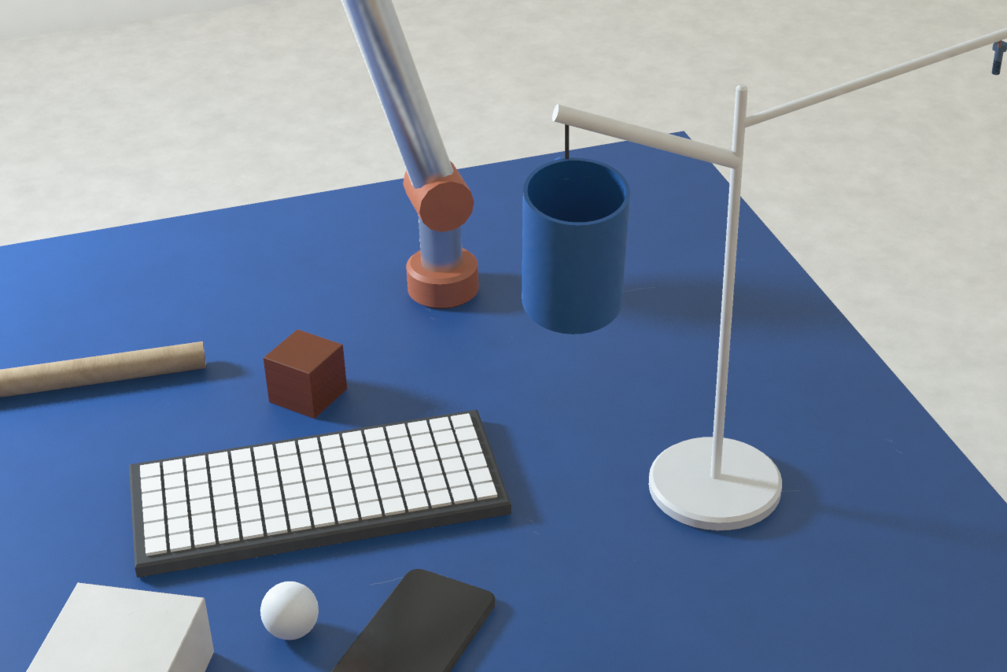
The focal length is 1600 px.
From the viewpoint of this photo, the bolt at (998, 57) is 1125 millimetres away.
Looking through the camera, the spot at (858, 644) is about 1178 millimetres away.
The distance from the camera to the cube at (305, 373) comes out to 1389 millimetres.
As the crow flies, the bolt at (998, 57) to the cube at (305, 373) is 626 millimetres.
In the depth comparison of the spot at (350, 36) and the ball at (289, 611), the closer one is the ball at (289, 611).
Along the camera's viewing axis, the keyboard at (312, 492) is 1308 millimetres out.
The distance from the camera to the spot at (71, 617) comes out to 1141 millimetres.
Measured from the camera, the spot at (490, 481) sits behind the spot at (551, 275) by 198 millimetres.
